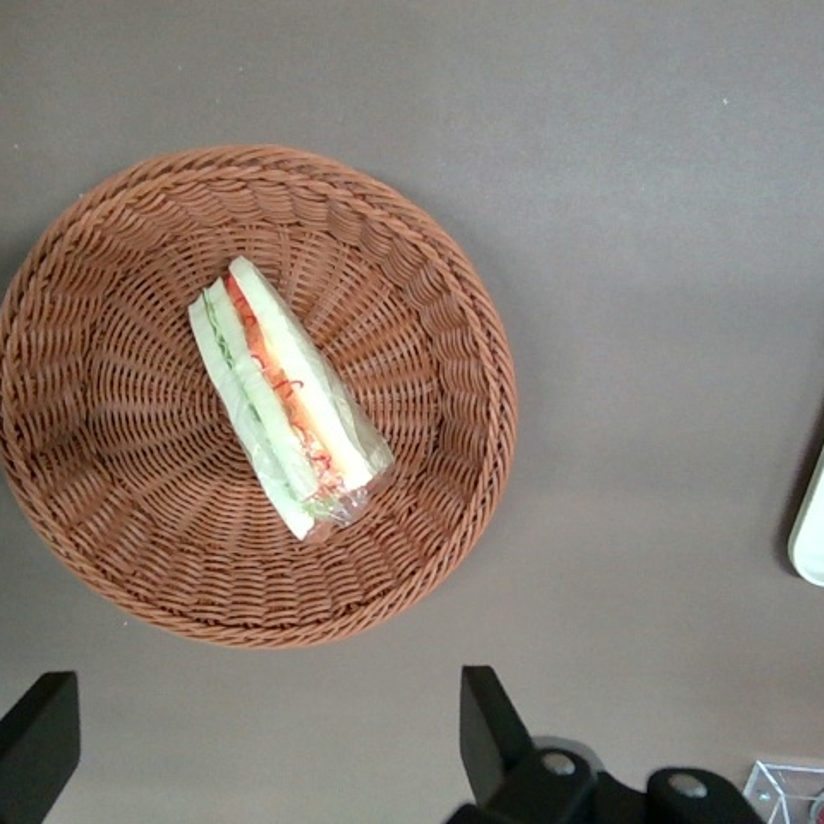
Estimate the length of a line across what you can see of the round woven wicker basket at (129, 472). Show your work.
True span ≈ 28.8 cm
Opposite edges: (253, 146), (253, 646)
Span in the image = 646 - 146 = 500 px
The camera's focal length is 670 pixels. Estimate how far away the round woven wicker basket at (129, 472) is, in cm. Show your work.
Depth = focal length · true span / span in the image = 670 · 28.8 / 500 = 38.6 cm
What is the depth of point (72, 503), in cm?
40.1
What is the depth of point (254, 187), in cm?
33.8
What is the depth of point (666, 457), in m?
0.441
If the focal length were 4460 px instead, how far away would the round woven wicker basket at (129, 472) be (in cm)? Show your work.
Depth = focal length · true span / span in the image = 4460 · 28.8 / 500 = 256.9 cm
